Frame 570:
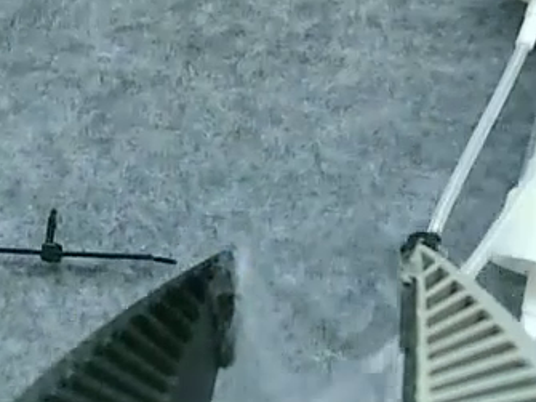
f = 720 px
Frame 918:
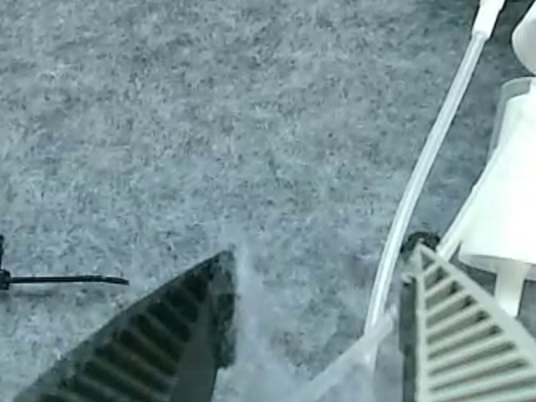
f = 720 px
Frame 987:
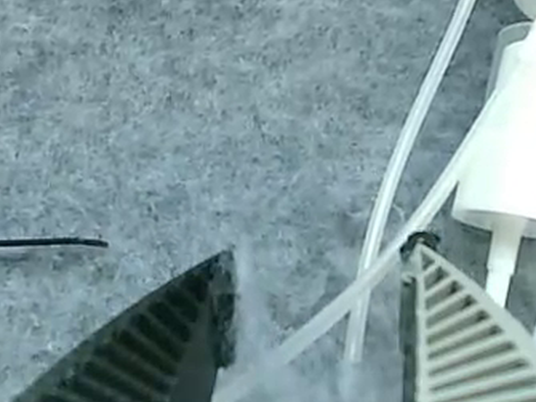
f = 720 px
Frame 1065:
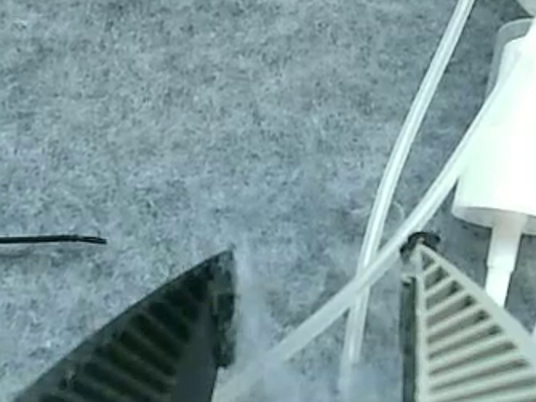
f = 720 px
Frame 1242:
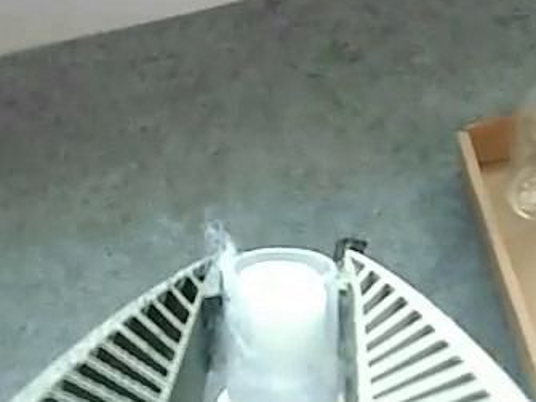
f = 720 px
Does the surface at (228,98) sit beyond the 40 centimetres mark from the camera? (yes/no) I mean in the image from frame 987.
no
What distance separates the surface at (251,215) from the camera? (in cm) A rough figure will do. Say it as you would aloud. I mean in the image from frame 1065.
seventeen centimetres
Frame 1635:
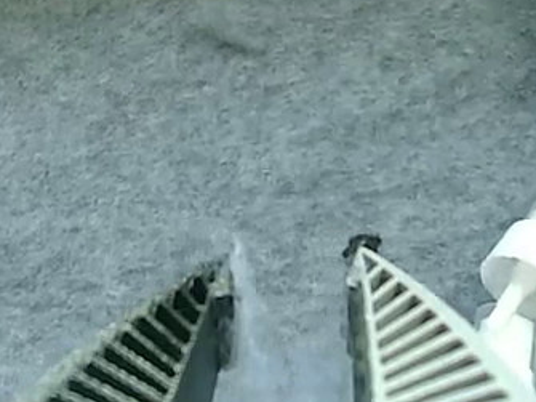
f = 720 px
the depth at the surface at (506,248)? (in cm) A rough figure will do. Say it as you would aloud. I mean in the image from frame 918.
fifteen centimetres
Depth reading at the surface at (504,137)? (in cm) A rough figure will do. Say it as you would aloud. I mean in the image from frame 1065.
fourteen centimetres
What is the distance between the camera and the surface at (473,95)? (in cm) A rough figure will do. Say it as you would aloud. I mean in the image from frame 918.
seventeen centimetres
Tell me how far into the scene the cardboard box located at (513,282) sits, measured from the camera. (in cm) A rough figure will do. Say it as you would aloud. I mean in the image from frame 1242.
thirty-four centimetres
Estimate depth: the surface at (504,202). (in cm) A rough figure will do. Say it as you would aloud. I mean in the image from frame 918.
fifteen centimetres
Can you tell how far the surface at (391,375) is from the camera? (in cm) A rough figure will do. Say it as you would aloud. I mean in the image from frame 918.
seventeen centimetres
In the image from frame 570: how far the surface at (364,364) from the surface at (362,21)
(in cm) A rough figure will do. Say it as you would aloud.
nine centimetres
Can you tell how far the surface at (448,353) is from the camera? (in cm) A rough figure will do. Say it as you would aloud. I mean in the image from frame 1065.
ten centimetres
